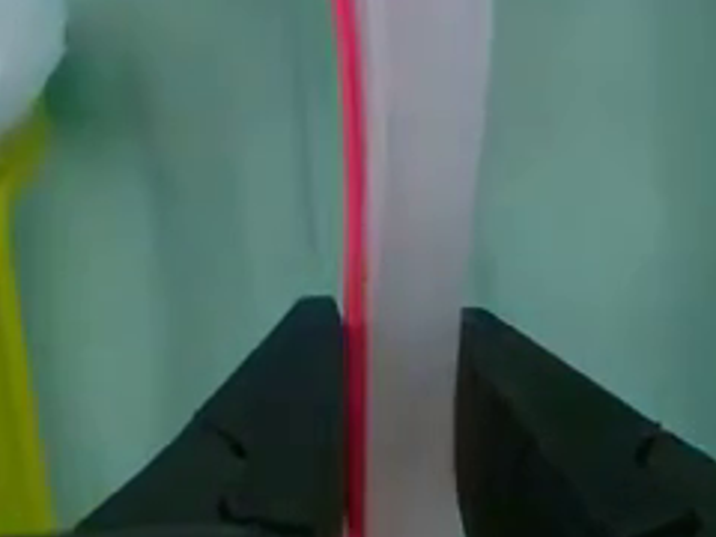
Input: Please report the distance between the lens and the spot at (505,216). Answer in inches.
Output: 6.6in.
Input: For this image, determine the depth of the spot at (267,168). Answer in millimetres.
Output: 169mm.
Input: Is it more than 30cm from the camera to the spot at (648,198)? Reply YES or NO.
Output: NO.
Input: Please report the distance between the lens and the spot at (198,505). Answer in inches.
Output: 2.5in.
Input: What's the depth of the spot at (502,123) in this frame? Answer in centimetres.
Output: 16.7cm.
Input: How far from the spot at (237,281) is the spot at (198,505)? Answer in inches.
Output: 4.2in.
